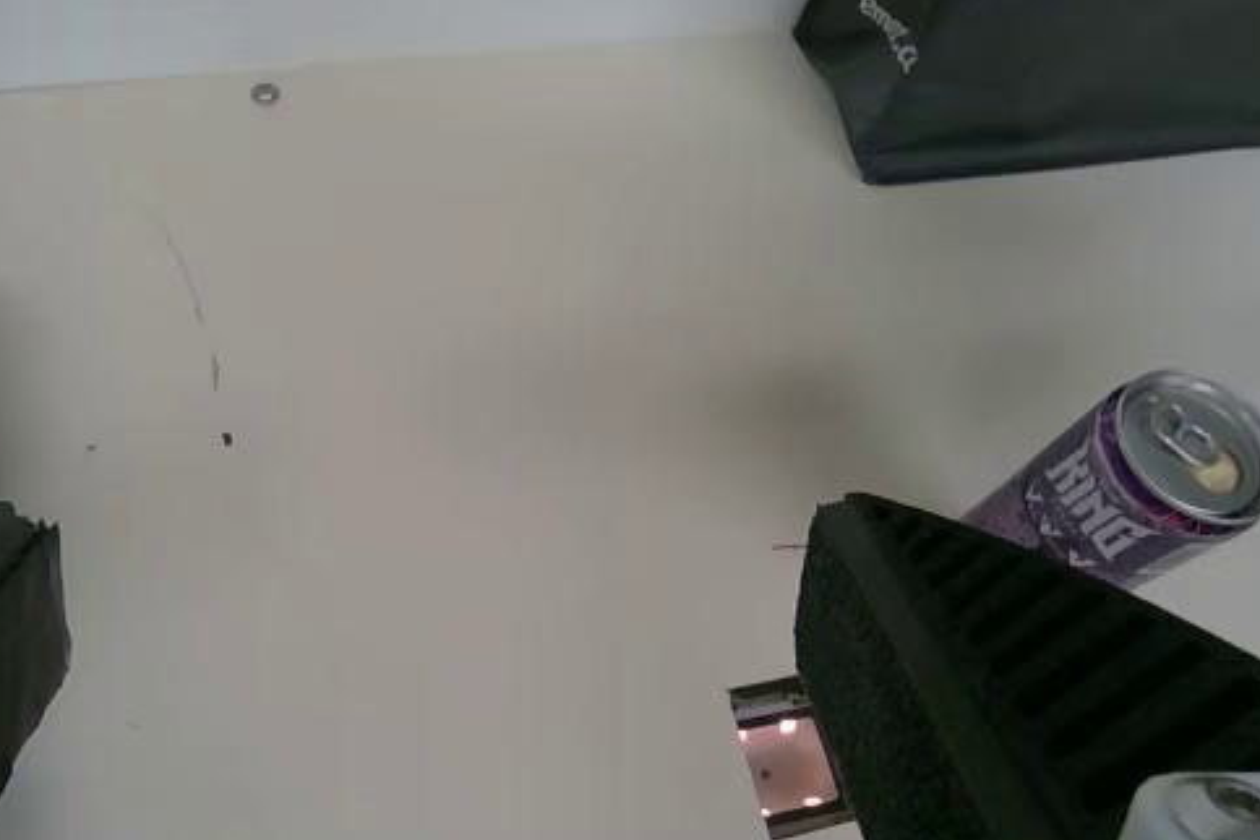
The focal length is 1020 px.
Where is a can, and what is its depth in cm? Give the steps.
Position in the image: (1164, 473)
Edges: (1075, 422), (1188, 559)
Apparent size = sqrt((1188 - 1075)^2 + (559 - 422)^2) = 178 px
True size ≈ 5.4 cm
Depth = focal length * true size / apparent size = 1020 * 5.4 / 178 = 30.9 cm
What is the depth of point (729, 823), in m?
0.40
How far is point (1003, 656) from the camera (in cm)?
8.7
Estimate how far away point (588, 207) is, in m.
0.53
